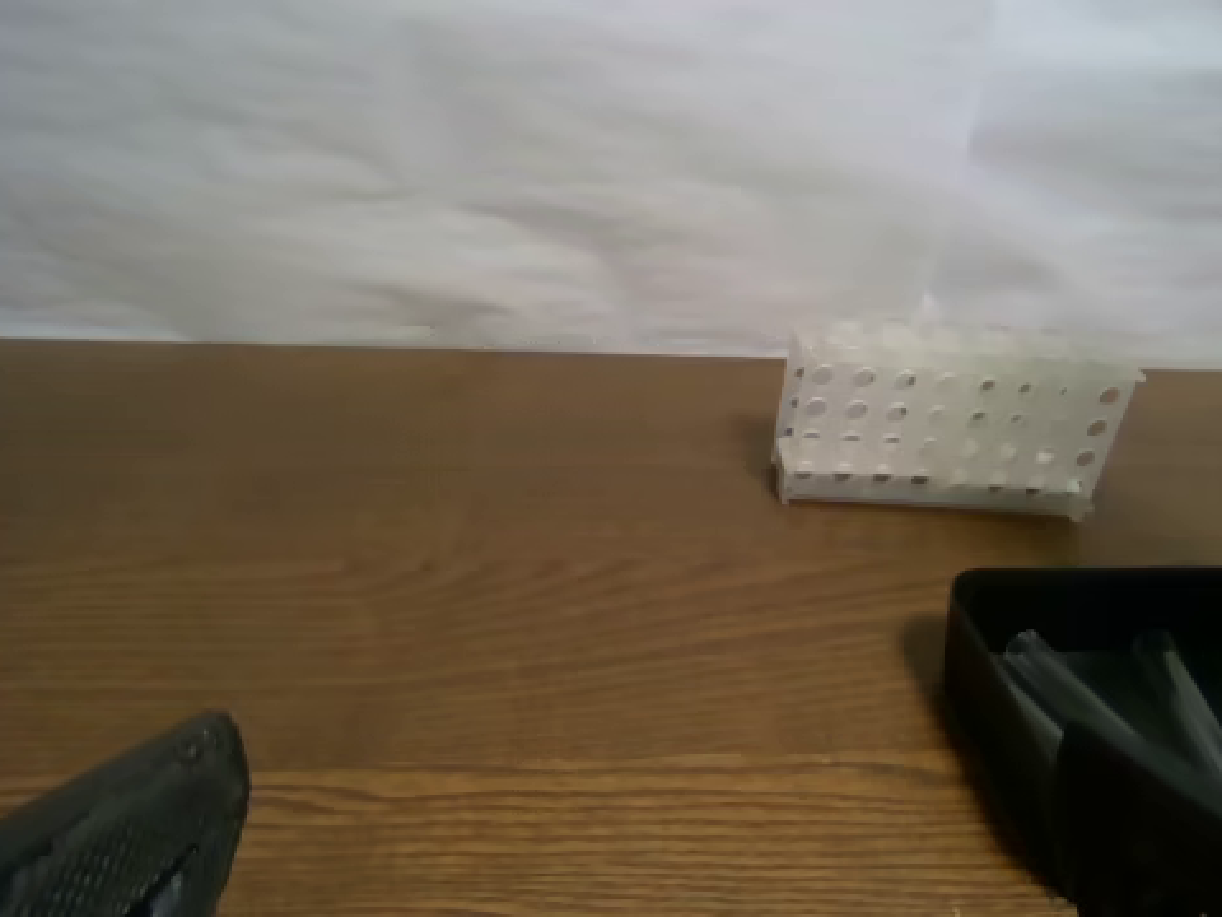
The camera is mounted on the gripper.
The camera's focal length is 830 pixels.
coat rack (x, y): Not in view.
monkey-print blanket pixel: Monkey-print blanket not found.
